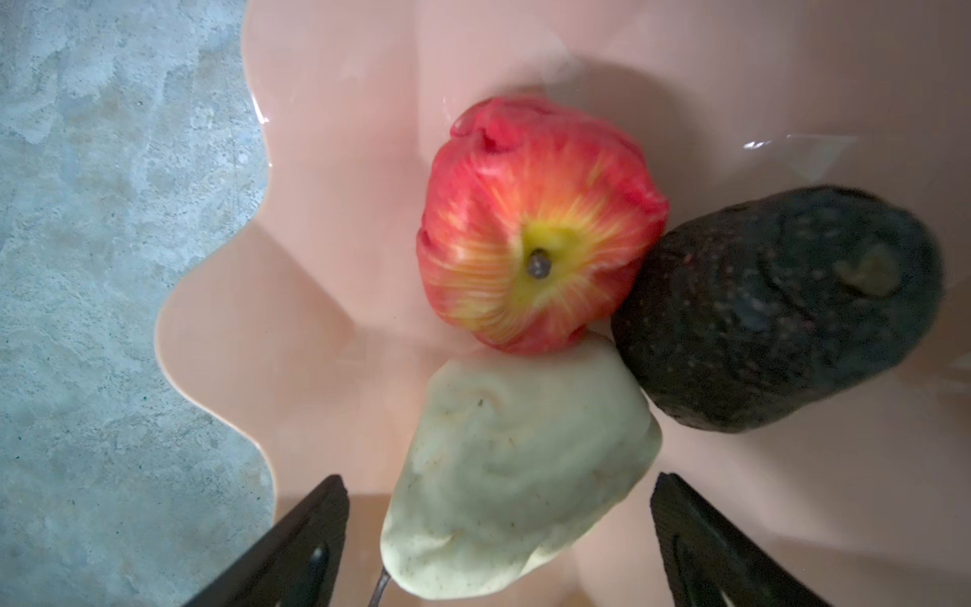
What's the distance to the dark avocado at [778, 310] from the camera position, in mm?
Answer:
69 millimetres
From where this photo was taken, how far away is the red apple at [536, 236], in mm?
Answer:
79 millimetres
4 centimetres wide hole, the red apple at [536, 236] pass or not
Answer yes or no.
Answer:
no
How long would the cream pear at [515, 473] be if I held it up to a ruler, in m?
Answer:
0.078 metres
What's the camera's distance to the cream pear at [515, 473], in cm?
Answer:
8.4 centimetres
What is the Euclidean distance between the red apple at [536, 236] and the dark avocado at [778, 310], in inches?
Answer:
2.0 inches
